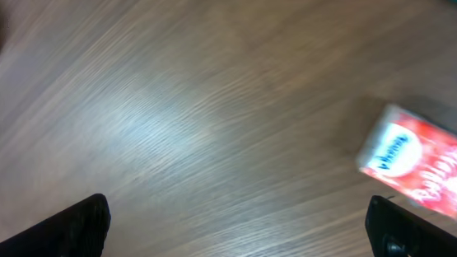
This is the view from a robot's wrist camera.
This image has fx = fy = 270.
[request] How far forward until the jaws are level with the red pouch at (429, 169)? Tell me briefly.
[reply] Something like 7.2 centimeters.
[request] lateral offset of the red pouch at (429, 169) from the end effector's fingertips. Tell me briefly.
[reply] Just about 12.6 centimeters right.
